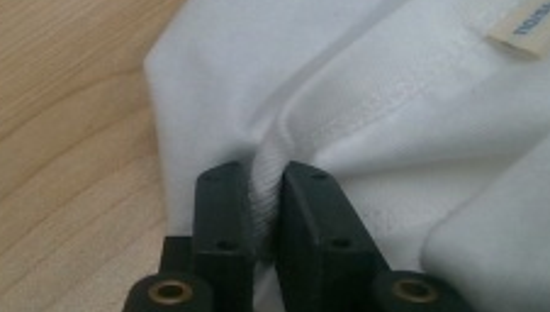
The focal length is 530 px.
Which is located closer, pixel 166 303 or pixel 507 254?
pixel 166 303

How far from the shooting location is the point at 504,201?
0.347 ft

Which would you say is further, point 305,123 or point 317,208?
point 305,123

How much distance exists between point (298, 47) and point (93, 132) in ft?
0.181

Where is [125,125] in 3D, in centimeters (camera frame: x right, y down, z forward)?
(-3.8, -0.8, 13.0)

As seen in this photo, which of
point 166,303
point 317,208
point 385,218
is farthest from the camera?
point 385,218

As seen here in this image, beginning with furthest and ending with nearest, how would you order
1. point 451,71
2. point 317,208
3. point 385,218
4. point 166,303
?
1. point 451,71
2. point 385,218
3. point 317,208
4. point 166,303

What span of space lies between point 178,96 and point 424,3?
0.226 ft

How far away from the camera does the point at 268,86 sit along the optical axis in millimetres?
126

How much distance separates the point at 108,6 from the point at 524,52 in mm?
109

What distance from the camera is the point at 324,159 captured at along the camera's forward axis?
4.46 inches

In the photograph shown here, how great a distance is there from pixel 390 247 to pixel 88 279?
6.3cm

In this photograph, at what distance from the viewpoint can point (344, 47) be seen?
135 mm

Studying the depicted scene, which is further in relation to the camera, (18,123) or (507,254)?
(18,123)

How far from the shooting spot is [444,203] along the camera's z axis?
0.363 feet

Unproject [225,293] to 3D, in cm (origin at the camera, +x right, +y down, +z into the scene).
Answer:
(-0.7, 2.0, 7.6)

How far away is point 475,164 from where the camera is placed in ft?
0.387

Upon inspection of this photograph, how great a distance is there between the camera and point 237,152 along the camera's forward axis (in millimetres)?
113

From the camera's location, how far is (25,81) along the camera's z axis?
133mm

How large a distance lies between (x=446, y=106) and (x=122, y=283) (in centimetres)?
8.2

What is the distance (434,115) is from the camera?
0.122m

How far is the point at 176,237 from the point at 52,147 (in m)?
0.055

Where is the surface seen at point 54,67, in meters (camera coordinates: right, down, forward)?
(-0.059, -0.024, 0.137)
